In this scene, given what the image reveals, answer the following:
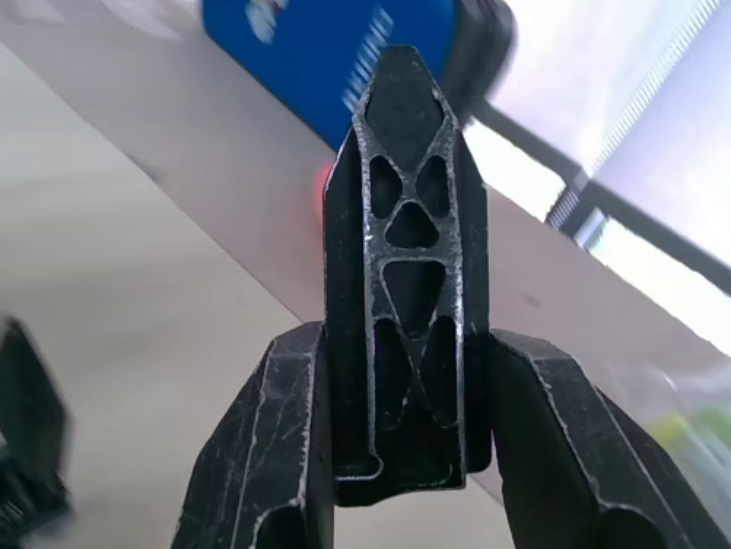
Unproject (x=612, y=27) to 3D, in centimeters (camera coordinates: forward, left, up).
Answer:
(76.6, -33.2, 33.3)

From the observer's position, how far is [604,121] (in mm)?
795

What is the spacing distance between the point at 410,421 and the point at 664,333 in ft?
1.868

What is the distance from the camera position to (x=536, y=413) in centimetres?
7.1

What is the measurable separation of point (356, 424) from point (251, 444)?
0.078 feet

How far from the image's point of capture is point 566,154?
2.726 ft

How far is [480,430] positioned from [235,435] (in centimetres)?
3.9

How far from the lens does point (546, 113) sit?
0.833 m

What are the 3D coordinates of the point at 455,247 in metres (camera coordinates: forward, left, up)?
(0.088, -0.014, 0.004)

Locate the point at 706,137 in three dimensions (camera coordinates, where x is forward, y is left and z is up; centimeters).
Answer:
(74.0, -44.5, 17.8)

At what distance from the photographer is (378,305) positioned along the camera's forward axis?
0.284ft

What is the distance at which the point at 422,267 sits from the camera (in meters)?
0.088

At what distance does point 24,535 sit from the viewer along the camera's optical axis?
0.175 metres

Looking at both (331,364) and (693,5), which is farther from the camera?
(693,5)

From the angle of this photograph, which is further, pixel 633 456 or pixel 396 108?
pixel 396 108

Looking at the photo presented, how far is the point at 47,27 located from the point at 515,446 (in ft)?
2.104

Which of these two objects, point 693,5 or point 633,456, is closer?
point 633,456

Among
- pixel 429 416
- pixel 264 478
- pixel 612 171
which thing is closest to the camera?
pixel 264 478

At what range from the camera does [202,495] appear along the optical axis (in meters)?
0.061

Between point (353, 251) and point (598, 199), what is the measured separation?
0.817 m

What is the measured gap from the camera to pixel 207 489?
2.42 inches

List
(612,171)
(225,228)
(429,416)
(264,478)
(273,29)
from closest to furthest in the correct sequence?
(264,478), (429,416), (225,228), (273,29), (612,171)

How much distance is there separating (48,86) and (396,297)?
50.5cm
